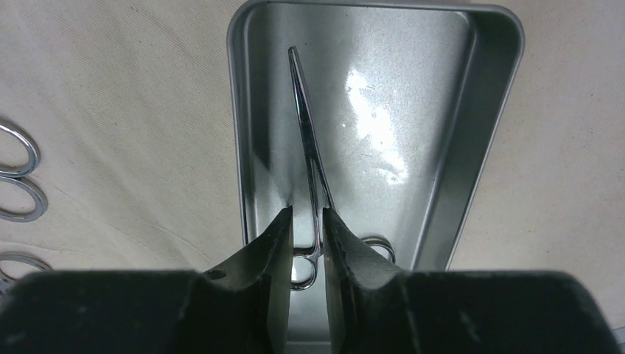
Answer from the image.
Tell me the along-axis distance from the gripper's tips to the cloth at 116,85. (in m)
0.023 m
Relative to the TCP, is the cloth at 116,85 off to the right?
no
